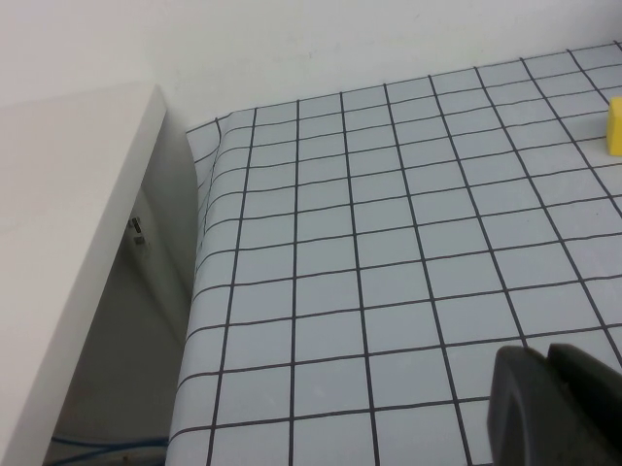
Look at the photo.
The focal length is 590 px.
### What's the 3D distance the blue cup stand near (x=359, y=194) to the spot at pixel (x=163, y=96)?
I can't see the blue cup stand here.

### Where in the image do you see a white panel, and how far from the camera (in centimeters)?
(x=68, y=244), 44.5 cm

